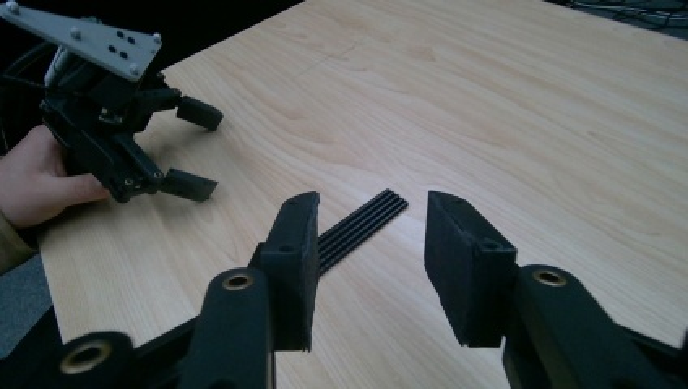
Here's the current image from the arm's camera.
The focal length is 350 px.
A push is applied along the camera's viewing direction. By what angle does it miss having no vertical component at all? 52 deg
